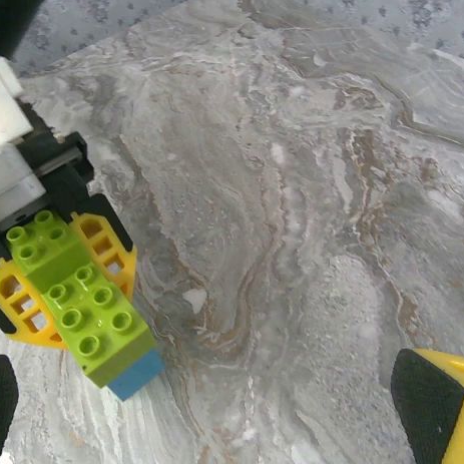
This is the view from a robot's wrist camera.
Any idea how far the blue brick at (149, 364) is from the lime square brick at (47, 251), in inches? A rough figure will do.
4 in
